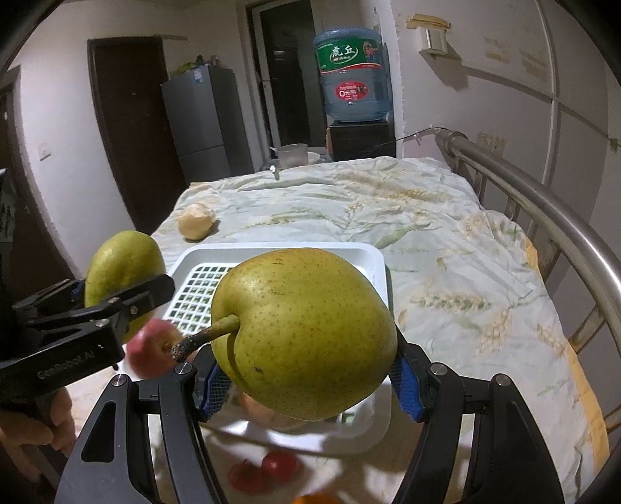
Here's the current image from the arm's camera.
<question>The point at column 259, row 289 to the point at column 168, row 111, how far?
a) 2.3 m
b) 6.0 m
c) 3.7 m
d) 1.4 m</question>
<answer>a</answer>
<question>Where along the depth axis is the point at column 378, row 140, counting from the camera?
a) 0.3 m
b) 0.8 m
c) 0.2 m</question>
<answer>b</answer>
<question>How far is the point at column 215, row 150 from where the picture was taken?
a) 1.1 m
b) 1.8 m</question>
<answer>b</answer>
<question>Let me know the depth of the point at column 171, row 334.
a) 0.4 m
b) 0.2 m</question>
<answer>b</answer>
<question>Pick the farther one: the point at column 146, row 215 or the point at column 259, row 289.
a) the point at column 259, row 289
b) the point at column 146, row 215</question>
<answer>b</answer>
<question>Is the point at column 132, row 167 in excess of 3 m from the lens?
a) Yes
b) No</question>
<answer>b</answer>
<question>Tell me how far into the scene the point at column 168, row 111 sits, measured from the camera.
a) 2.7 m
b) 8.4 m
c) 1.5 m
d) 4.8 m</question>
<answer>c</answer>
